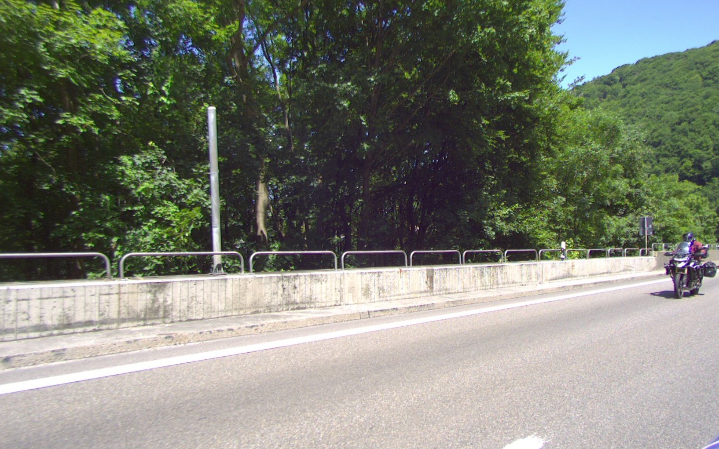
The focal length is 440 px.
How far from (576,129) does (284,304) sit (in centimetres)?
2437

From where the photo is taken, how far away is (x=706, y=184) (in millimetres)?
44888

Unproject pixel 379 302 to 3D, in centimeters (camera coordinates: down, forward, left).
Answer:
(163, 941, -45)

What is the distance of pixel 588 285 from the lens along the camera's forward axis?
49.2 ft

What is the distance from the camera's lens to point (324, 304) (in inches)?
346

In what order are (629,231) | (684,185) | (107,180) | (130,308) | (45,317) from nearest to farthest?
(45,317) < (130,308) < (107,180) < (629,231) < (684,185)

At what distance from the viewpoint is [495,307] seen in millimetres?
9885

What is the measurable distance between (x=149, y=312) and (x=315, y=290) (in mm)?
3063

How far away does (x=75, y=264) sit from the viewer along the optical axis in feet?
44.2

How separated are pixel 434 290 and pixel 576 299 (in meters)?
3.85

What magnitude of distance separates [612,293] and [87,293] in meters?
13.0

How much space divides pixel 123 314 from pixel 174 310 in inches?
28.2

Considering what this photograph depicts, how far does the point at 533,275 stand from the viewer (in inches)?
556

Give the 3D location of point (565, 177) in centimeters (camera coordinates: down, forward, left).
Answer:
(-267, 2572, -1213)

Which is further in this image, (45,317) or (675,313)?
(675,313)

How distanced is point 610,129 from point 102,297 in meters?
27.9

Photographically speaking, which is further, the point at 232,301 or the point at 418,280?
the point at 418,280

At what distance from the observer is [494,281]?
12671 millimetres

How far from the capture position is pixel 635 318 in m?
8.45

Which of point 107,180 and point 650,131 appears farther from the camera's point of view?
point 650,131

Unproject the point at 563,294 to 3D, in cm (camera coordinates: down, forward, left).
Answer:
(193, 1236, -580)

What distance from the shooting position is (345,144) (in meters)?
18.8

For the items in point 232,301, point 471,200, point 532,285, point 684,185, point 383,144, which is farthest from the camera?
point 684,185
